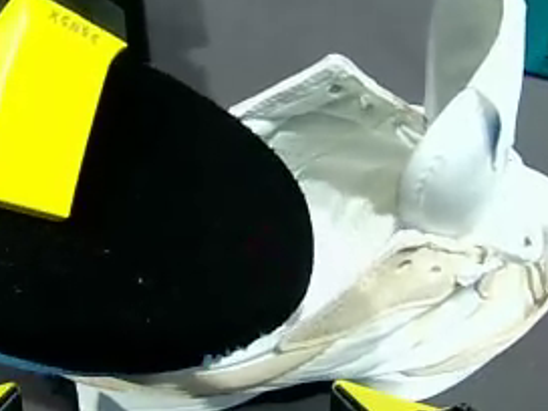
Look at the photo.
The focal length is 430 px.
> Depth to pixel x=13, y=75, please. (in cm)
6.1 cm
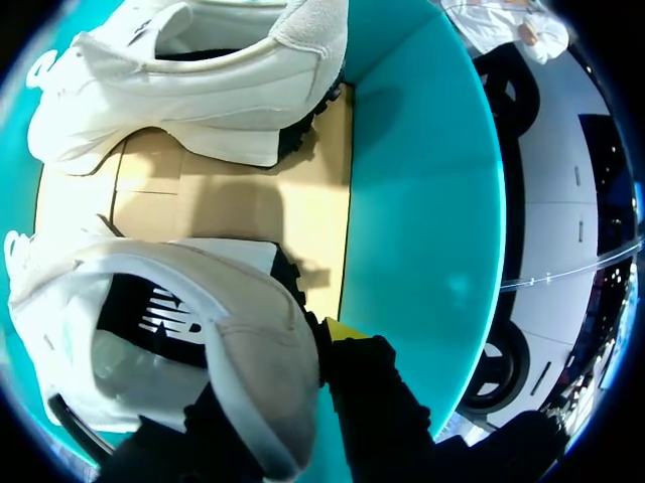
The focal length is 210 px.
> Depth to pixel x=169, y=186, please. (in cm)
13.5 cm
